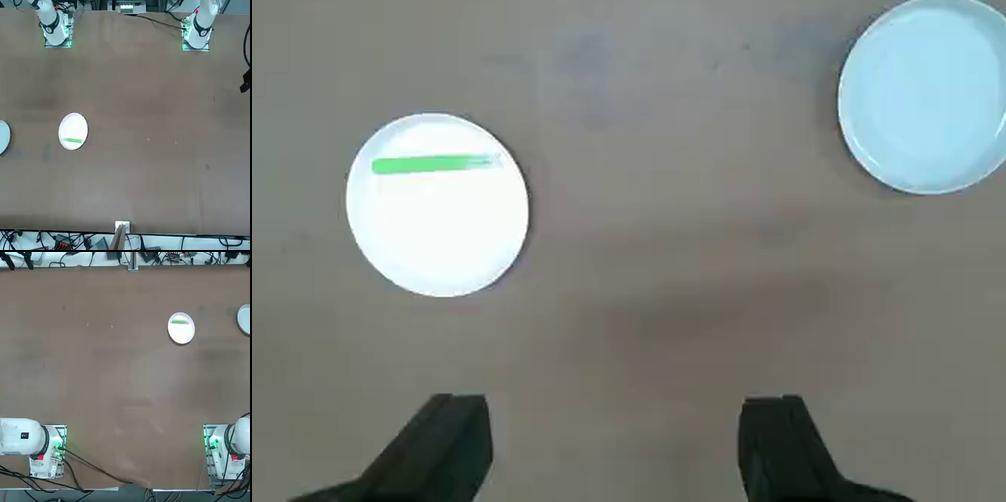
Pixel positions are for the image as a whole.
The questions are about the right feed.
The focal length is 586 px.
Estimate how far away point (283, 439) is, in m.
0.641
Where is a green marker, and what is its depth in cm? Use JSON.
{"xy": [433, 165], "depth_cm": 58.3}
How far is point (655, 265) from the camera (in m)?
0.598
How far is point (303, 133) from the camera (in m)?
0.587
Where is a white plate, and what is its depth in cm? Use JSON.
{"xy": [436, 233], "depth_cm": 59.4}
